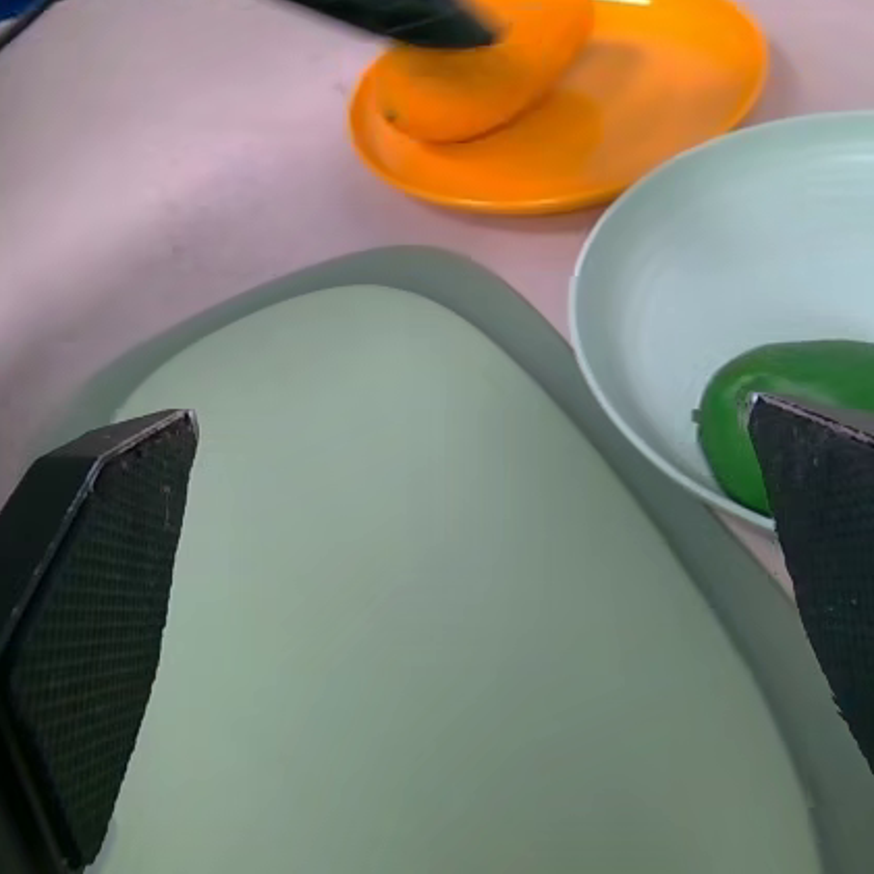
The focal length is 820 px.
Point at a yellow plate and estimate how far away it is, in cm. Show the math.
Location: (665, 79)
Edges: (389, 184), (747, 13)
Apparent span = √((747 − 389)² + (184 − 13)²) = 397 px
True span ≈ 17.4 cm
Depth = focal length × true span / apparent span = 820 × 17.4 / 397 = 35.9 cm
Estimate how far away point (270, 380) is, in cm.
29.7
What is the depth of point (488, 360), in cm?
28.1
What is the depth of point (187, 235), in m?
0.37
